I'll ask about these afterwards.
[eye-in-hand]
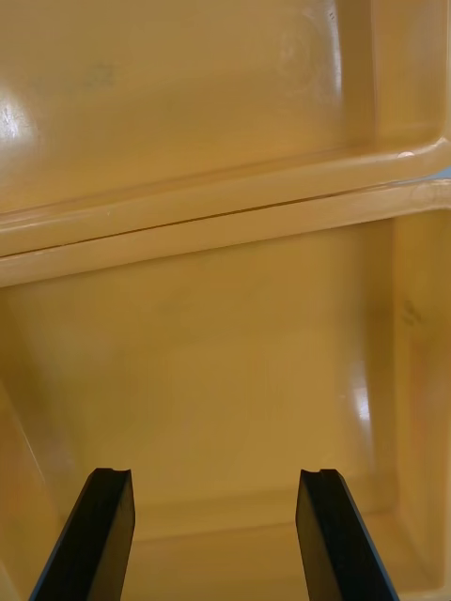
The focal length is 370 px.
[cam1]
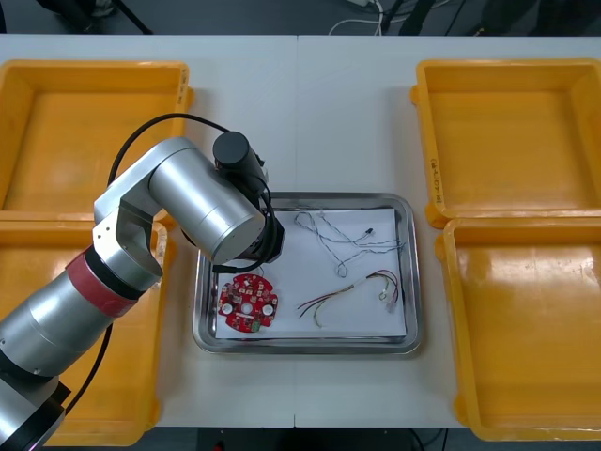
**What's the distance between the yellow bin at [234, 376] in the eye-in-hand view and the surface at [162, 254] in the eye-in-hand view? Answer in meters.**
0.133 metres.

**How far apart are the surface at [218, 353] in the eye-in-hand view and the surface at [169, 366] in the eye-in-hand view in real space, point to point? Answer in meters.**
0.039 metres.

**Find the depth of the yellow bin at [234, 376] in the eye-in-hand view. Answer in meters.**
0.286 metres.

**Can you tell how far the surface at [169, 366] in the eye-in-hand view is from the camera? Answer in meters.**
0.283 metres.

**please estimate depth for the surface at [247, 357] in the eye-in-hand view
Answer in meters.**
0.281 metres.

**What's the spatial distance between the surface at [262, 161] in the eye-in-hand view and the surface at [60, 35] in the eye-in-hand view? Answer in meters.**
0.138 metres.

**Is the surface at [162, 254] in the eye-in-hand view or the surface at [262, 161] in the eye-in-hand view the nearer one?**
The surface at [162, 254] in the eye-in-hand view.

